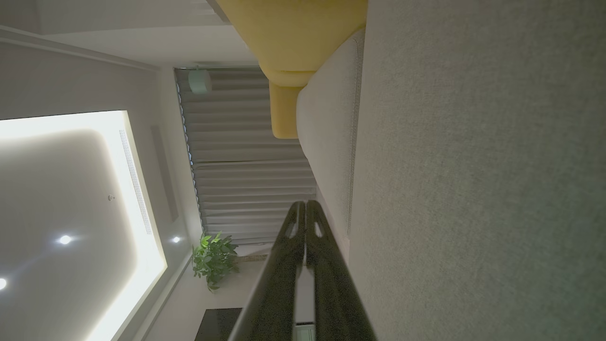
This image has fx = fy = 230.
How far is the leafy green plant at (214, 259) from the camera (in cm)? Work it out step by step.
Actual size ≈ 75.3 cm
Opposite edges: (213, 236), (216, 288)
Apparent size = √((216 − 213)² + (288 − 236)²) = 52 px
Depth = focal length × actual size / apparent size = 230 × 75.3 / 52 = 333.1 cm
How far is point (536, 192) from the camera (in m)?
0.106
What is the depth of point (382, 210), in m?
0.268
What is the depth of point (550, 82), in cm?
9.7
